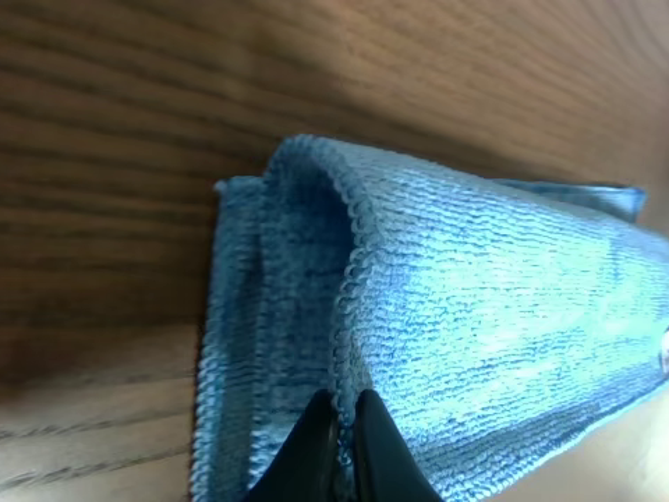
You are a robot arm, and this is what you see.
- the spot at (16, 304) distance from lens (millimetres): 80
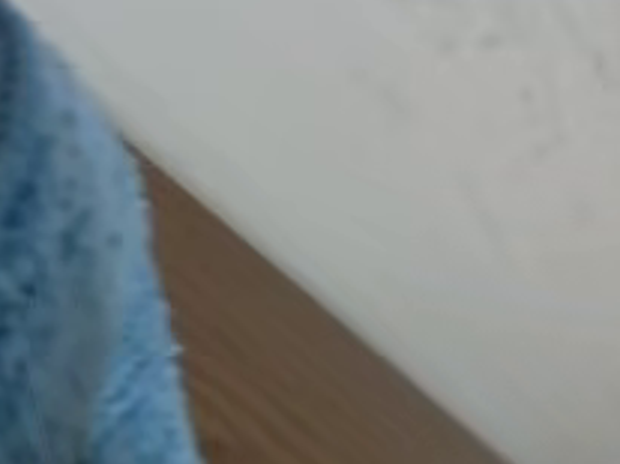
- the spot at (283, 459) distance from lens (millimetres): 325
